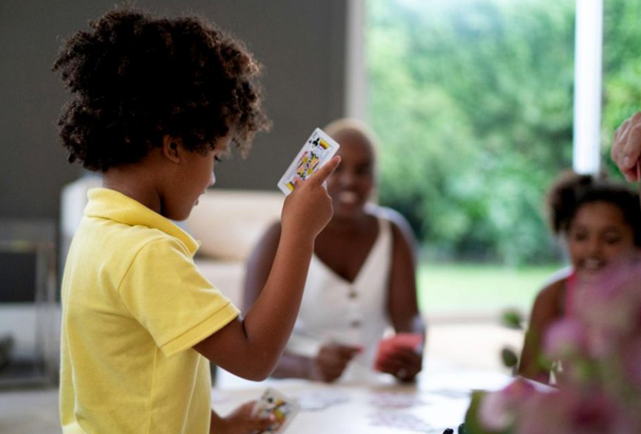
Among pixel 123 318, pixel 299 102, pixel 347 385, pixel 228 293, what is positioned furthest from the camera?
pixel 299 102

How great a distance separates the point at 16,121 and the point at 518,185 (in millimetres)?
5802

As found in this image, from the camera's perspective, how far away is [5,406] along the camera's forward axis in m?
2.36

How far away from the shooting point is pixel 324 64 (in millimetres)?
4480

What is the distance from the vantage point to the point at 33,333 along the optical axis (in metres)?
3.74

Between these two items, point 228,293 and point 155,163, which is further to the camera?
point 228,293

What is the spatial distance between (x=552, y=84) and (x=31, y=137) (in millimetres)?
5943

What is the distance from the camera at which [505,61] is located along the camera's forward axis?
27.0 feet

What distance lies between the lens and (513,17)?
7981mm

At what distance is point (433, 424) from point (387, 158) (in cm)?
711

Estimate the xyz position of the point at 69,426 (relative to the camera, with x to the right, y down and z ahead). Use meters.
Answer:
(-0.29, 0.25, 0.87)

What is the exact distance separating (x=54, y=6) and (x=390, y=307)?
286 cm

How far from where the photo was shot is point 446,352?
12.2 feet

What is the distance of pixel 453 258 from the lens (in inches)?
340

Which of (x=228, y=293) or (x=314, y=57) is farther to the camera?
(x=314, y=57)

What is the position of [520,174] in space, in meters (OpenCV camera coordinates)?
(2.22, -0.47, 8.23)

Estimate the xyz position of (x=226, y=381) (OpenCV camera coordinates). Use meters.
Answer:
(-0.27, 0.46, 2.09)

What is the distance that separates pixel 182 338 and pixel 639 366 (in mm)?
503

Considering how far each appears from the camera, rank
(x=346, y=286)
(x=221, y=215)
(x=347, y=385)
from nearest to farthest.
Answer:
(x=347, y=385)
(x=346, y=286)
(x=221, y=215)

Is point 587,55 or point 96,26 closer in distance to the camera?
point 96,26

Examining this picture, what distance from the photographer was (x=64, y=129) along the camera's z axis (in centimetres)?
93

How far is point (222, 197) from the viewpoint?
3614mm

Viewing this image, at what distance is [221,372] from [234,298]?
599mm
